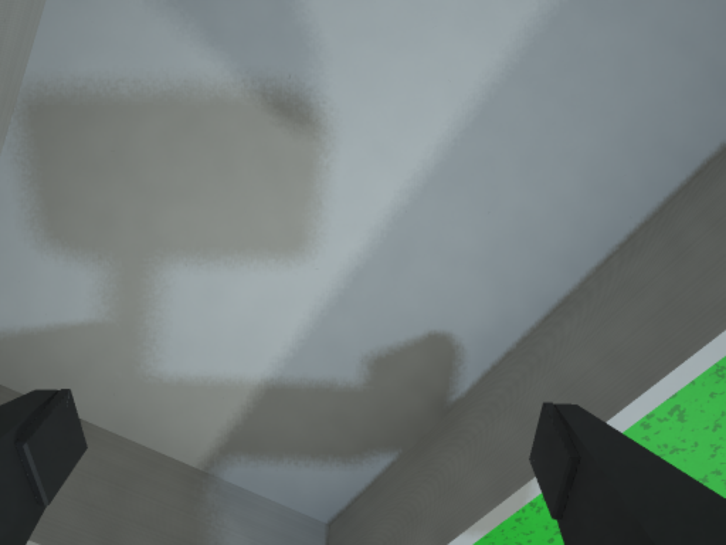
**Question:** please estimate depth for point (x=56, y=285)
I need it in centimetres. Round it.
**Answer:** The camera is 15cm from point (x=56, y=285).

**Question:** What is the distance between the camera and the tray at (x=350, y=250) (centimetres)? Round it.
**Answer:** Depth: 15cm.

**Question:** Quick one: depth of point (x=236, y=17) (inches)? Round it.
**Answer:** I'd say 5in.

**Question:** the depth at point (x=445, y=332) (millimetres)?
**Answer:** Its depth is about 159mm.

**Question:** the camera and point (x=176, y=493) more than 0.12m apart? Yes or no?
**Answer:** yes

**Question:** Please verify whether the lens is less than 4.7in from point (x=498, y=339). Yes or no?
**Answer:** no

